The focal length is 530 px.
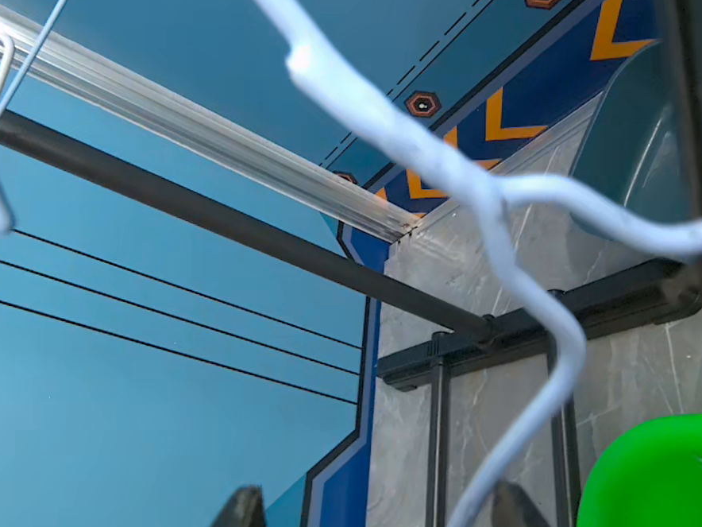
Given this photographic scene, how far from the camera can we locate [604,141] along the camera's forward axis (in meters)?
0.456

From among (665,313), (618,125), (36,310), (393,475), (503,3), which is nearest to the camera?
(665,313)

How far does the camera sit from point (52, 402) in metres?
0.560

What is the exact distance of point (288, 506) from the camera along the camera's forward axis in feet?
2.134

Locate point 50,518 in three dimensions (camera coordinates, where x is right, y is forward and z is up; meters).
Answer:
(-0.274, 0.530, -0.216)

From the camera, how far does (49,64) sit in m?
0.640

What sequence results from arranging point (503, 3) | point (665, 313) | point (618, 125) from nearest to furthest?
1. point (665, 313)
2. point (618, 125)
3. point (503, 3)

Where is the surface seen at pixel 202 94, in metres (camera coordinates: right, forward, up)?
(-0.193, 0.694, 0.210)

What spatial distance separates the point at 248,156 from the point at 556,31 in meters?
0.428

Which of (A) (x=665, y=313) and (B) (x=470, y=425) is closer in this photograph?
(A) (x=665, y=313)

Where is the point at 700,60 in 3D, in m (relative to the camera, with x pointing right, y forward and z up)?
(0.041, 0.059, 0.023)

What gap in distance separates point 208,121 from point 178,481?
16.24 inches

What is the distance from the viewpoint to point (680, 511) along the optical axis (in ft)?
1.063

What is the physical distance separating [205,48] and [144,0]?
80 mm

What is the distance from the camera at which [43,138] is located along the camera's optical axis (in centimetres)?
35.6

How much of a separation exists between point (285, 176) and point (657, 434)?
23.04 inches

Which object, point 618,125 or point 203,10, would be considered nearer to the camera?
point 618,125

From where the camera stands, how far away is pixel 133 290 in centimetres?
63.9

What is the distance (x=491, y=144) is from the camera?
2.331ft

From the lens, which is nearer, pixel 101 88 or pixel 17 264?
pixel 17 264

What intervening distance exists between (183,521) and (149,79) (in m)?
0.486

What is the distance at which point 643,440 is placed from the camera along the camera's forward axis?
30.8 centimetres

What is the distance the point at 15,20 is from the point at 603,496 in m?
0.731
